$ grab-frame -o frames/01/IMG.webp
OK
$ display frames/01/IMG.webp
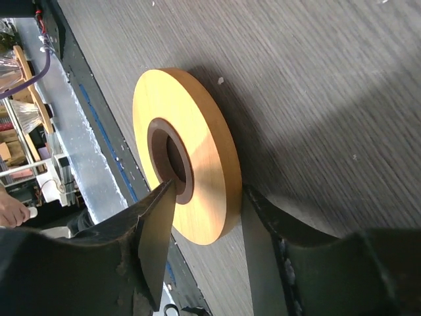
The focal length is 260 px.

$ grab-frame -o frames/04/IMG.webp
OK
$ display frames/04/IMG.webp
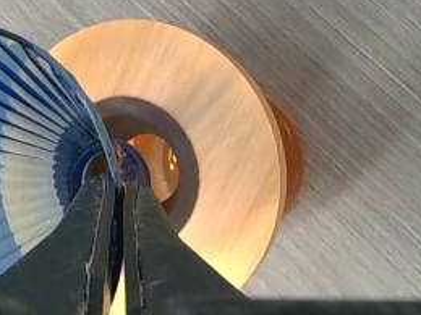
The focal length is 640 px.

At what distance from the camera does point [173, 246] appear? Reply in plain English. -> Roughly 10 centimeters from the viewpoint.
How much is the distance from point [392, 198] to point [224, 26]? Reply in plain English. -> ~13 centimeters
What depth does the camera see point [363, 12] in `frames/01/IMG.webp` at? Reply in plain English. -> Around 8 centimeters.
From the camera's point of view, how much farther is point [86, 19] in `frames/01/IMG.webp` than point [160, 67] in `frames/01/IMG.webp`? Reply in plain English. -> My estimate is 9 centimeters.
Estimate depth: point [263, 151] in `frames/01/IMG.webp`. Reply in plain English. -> I'd estimate 14 centimeters.
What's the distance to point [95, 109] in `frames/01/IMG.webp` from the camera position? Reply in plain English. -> It's roughly 37 centimeters from the lens.
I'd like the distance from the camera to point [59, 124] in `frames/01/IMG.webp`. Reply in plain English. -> It's 68 centimeters away.
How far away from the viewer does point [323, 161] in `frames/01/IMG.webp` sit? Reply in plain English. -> 11 centimeters or so.
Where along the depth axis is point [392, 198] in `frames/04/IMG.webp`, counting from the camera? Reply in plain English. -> 35 centimeters.
